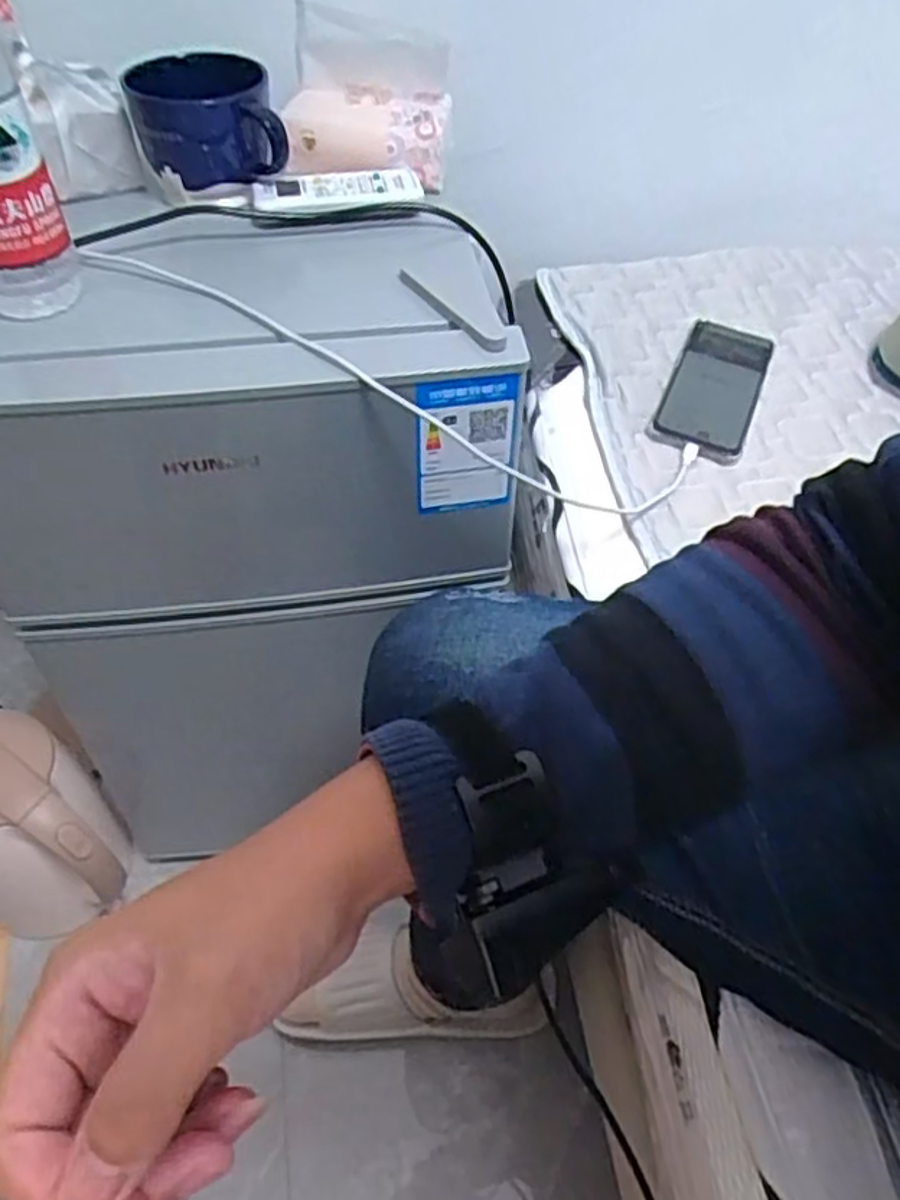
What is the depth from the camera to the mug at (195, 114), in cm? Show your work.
Edges: (186, 53), (226, 187)
Real size parallel to the image plane ~ 10.4 cm
Apparent size = sqrt((226 - 186)**2 + (187 - 53)**2) = 140 px
Focal length ~ 860 px
Distance from the camera = focal length * real size / apparent size = 860 * 10.4 / 140 = 63.9 cm
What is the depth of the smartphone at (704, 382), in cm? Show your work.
Edges: (739, 330), (699, 453)
Real size parallel to the image plane ~ 11.2 cm
Apparent size = sqrt((739 - 699)**2 + (453 - 330)**2) = 129 px
Distance from the camera = focal length * real size / apparent size = 860 * 11.2 / 129 = 74.7 cm
